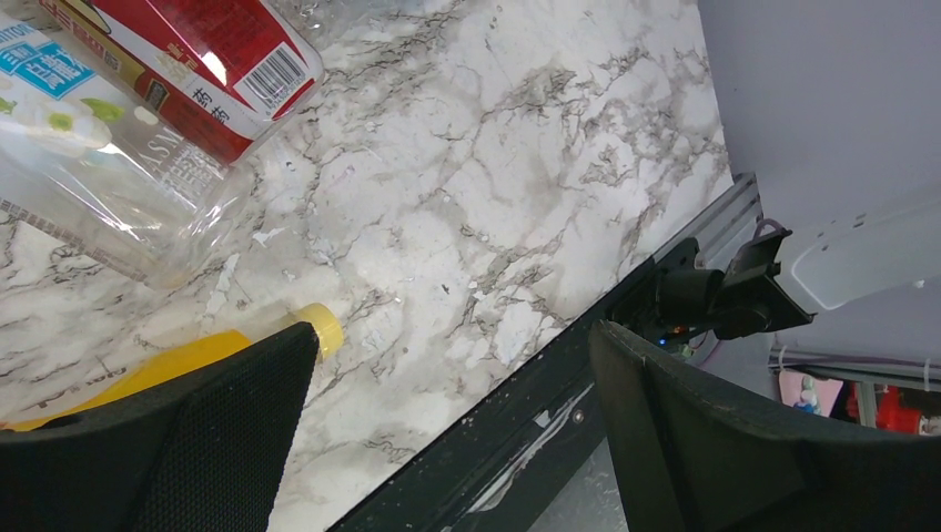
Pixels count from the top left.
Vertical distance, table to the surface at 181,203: 6.5 centimetres
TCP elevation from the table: 16.2 centimetres
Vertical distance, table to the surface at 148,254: 5.6 centimetres
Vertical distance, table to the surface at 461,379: 0.0 centimetres
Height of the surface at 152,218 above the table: 6.3 centimetres
